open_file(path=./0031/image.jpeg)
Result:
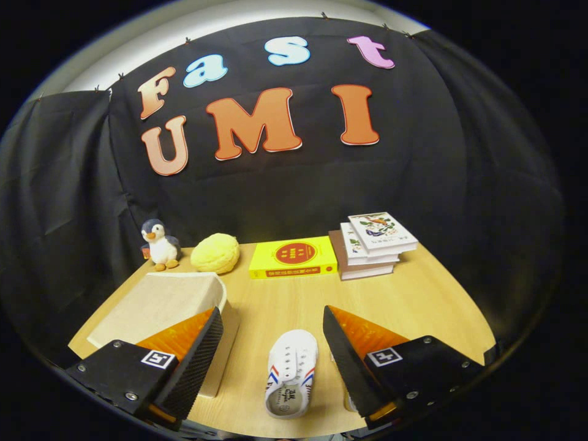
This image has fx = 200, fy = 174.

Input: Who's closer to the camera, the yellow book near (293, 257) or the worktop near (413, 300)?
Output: worktop
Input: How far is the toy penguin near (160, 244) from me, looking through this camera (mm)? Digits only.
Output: 657
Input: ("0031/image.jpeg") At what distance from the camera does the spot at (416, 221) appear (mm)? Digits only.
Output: 814
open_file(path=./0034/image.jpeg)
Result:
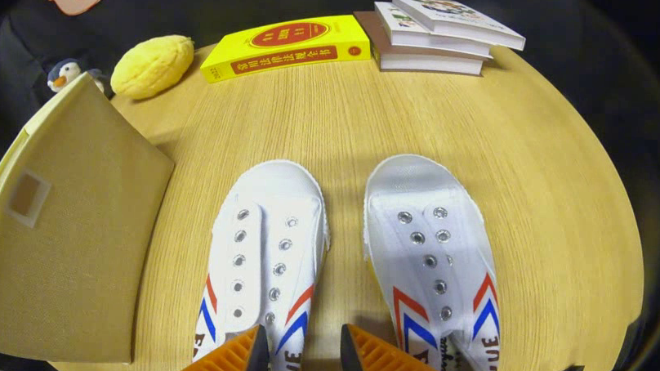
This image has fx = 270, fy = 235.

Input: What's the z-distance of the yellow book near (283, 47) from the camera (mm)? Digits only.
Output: 352
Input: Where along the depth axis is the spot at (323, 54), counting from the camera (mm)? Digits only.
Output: 361
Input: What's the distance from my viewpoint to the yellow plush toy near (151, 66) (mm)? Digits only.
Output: 344
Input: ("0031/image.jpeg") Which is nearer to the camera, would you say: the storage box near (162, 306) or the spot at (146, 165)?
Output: storage box near (162, 306)
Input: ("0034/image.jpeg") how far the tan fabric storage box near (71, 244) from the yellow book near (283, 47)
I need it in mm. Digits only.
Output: 387
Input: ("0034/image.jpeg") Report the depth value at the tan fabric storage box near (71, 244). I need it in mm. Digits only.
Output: 126
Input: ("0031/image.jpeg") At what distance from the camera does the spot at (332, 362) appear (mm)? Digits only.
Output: 277
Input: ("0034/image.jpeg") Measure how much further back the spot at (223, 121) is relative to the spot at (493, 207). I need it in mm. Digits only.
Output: 114
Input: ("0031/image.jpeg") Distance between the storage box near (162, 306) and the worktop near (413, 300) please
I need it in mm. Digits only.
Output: 543
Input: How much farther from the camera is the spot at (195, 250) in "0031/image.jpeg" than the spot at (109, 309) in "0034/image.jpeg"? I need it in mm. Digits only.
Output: 449
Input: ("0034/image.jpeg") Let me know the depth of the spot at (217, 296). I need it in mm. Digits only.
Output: 142
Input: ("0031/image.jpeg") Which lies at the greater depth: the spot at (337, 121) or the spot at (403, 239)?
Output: spot at (337, 121)
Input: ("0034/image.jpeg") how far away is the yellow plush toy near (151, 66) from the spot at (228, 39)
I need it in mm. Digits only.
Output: 163
